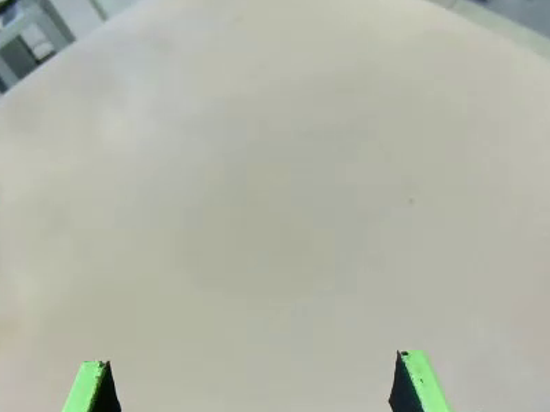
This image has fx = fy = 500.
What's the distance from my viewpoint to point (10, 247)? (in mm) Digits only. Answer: 518
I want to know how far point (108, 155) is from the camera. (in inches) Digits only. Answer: 22.0
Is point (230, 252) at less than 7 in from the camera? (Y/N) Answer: N
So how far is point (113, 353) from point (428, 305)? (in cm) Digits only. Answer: 23.9
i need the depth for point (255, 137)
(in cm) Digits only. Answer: 48.0
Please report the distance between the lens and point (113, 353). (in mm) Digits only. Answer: 369
